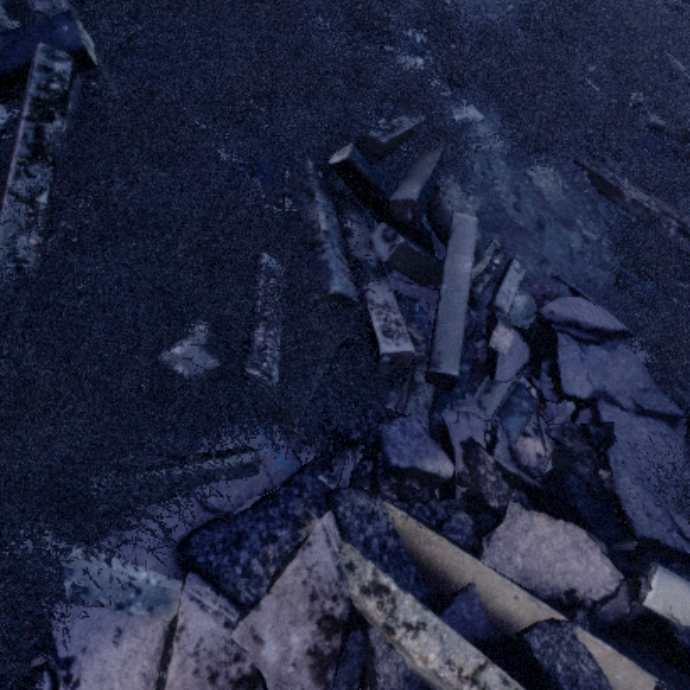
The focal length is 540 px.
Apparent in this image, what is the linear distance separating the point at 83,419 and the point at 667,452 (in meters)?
3.76

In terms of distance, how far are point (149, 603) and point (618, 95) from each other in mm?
7482

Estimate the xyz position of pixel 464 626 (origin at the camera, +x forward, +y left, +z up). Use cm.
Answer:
(271, -58, -131)

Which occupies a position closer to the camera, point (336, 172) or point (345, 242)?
point (345, 242)

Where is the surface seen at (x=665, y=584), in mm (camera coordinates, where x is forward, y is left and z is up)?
(2928, -1691, -1235)

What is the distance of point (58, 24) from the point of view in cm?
276

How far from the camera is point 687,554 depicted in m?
3.23

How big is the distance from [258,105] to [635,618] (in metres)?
3.67

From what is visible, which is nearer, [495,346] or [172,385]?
[172,385]

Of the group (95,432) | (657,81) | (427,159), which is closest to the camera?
(95,432)

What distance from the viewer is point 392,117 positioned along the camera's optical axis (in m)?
4.19

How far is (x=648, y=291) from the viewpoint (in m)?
4.88

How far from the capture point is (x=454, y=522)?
9.68 ft

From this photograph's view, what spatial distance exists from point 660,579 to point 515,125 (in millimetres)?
4028

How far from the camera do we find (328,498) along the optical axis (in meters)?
2.77

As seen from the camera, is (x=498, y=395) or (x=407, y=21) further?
(x=407, y=21)

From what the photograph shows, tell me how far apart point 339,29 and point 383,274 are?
8.87ft

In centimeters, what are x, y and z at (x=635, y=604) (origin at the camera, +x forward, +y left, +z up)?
(289, -150, -131)

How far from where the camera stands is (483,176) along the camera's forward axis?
4.81 meters

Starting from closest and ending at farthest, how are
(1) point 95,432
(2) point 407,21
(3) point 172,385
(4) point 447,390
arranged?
1. (1) point 95,432
2. (3) point 172,385
3. (4) point 447,390
4. (2) point 407,21

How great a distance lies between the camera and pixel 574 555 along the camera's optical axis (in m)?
2.84

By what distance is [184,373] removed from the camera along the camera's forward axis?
2.54 m

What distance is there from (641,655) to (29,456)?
9.54ft
